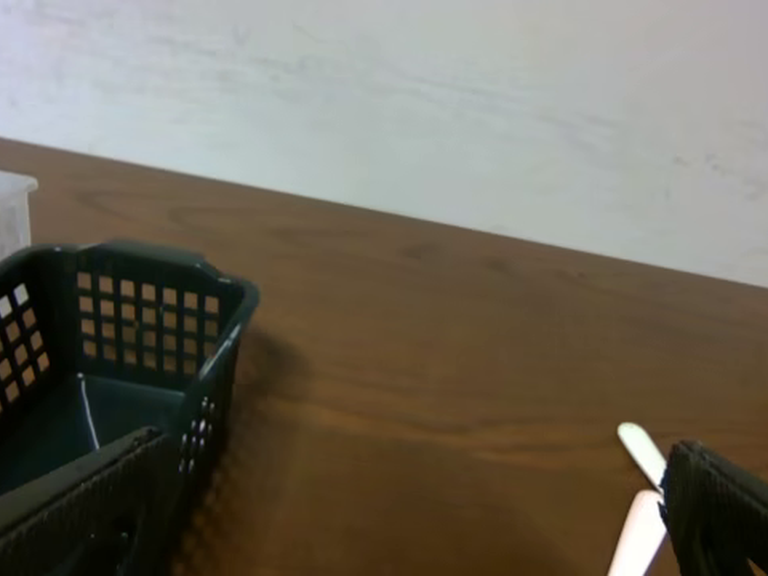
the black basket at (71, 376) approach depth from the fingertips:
184 mm.
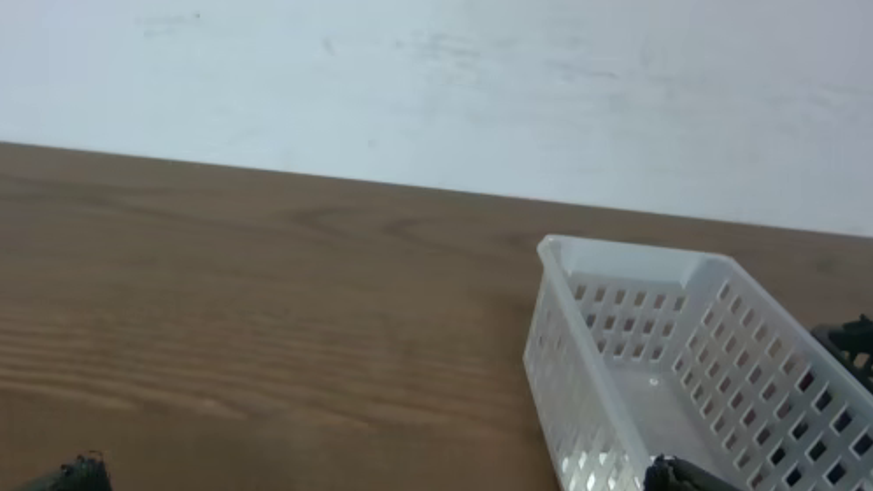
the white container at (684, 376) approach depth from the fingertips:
238 mm.
